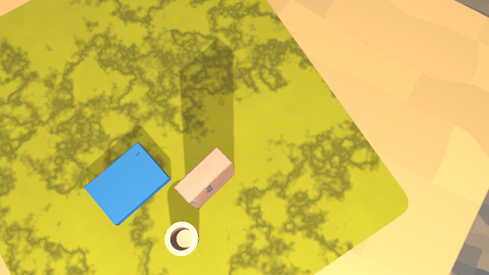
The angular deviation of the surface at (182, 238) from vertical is 90 deg.
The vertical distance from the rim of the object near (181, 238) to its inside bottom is 2.6 cm.
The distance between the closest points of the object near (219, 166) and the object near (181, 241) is 1.6 cm.
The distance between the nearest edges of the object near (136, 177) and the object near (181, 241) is 4.1 cm.
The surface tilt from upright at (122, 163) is 90 deg.
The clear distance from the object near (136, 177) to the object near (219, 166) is 2.3 cm.
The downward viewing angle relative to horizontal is 77 deg.
